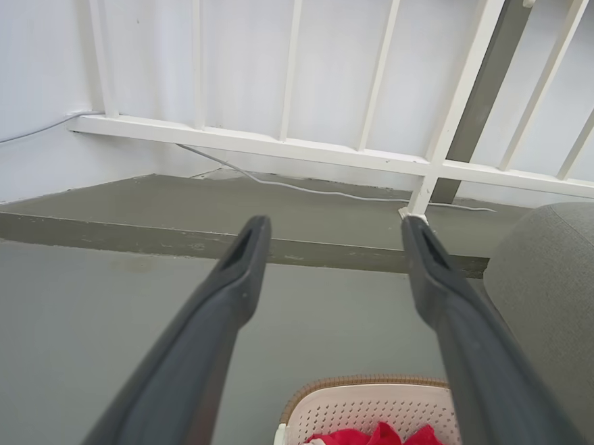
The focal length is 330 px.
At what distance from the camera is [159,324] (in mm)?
615

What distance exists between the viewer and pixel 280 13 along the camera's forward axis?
80.9cm

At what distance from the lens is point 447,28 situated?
32.70 inches

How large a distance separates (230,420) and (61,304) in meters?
0.378

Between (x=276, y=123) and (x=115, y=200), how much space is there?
0.465m

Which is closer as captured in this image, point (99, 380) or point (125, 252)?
point (99, 380)

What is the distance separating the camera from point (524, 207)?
1.069 metres

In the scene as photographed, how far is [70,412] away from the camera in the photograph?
48.1 cm

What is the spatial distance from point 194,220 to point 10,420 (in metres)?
0.441

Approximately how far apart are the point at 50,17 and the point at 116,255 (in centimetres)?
47.0

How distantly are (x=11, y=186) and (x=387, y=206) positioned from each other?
88.2 centimetres

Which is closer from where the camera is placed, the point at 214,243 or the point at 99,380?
the point at 99,380

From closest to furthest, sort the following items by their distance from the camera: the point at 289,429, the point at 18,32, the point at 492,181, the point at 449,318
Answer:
the point at 449,318 < the point at 289,429 < the point at 18,32 < the point at 492,181

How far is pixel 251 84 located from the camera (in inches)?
35.74

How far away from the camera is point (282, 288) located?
0.724m

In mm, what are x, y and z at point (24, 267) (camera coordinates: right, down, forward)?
(-537, 89, 682)

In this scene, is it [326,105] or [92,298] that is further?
[326,105]

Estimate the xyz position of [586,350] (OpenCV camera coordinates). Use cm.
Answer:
(39.6, 17.7, 41.9)

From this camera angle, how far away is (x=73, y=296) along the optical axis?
64.1 centimetres

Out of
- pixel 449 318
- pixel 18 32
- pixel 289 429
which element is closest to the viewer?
pixel 449 318

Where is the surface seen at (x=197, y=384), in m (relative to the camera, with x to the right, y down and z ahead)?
(-0.018, 0.030, 0.063)

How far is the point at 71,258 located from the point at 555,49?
1.130m

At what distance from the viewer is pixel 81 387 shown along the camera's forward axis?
20.09 inches
